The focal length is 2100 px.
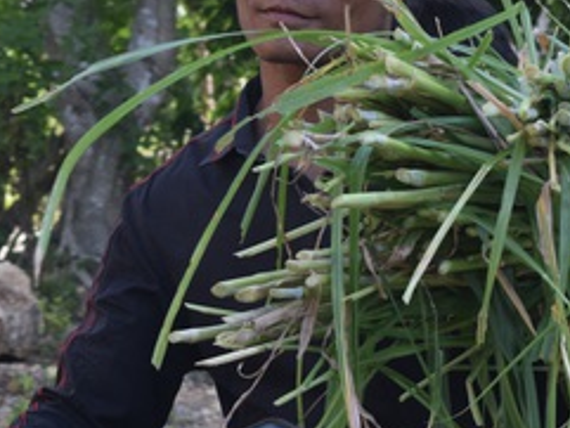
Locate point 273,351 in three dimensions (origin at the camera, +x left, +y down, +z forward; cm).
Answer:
(1, 15, 235)

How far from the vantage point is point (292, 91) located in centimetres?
232

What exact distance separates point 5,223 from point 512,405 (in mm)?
7688

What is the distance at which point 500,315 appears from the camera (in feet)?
7.55

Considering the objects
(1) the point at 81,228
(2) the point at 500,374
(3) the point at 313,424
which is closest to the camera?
(2) the point at 500,374

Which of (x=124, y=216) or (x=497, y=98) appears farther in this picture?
(x=124, y=216)

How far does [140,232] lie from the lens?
314cm

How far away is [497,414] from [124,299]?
931 mm

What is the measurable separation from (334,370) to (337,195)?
19cm

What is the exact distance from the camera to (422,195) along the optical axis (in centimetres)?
224

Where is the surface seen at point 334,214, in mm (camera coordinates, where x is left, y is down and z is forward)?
(-53, 0, 2240)

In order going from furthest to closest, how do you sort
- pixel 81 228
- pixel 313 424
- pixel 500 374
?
1. pixel 81 228
2. pixel 313 424
3. pixel 500 374

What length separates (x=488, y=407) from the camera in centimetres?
238

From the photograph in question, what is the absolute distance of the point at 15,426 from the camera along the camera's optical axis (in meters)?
2.96

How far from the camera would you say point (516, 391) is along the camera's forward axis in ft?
7.55

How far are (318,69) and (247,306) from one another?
1.50 feet

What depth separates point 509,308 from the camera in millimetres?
2309

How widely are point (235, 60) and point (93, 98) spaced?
3.03 ft

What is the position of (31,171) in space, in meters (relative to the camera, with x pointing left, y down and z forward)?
(1.17, -0.20, 9.86)

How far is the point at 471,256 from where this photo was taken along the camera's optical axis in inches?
90.6

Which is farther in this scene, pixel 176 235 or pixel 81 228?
pixel 81 228

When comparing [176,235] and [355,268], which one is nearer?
[355,268]

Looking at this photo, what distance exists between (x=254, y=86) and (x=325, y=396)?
2.94ft
